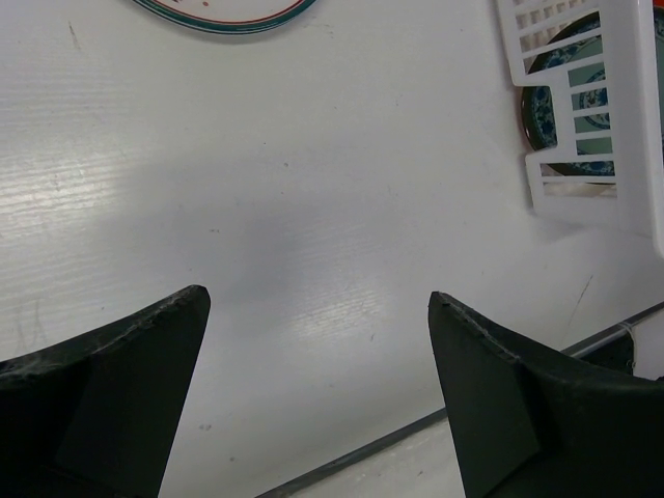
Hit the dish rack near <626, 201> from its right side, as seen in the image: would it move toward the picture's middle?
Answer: yes
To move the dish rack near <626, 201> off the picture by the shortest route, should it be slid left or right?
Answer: right
